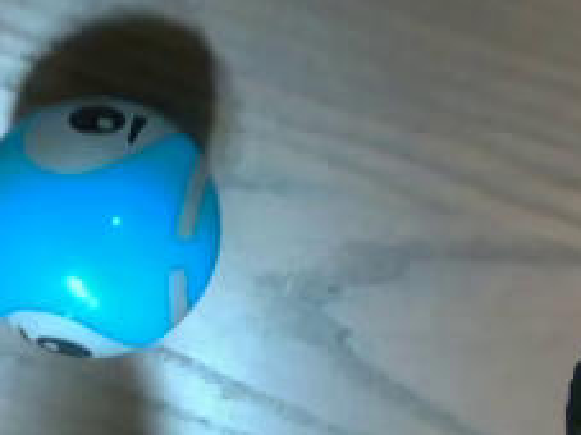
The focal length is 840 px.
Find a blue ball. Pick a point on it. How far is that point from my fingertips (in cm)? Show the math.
Where the fingertips would meet: pixel (161, 397), depth ~ 9.5 cm
Blue ball: pixel (93, 216), depth ~ 17.0 cm
Ahead = object depth - fingertip depth = 17.0 - 9.5 = 7.5 cm
Right of the fingertips ~ -1.5 cm
Down from the fingertips ~ -1.1 cm
Distance = sqrt(ahead**2 + right**2 + down**2) = sqrt(7.5**2 + (-1.5)**2 + (-1.1)**2) = 7.7 cm
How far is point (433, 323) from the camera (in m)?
0.243
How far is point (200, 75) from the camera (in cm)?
21.7
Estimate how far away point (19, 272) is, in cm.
17.2
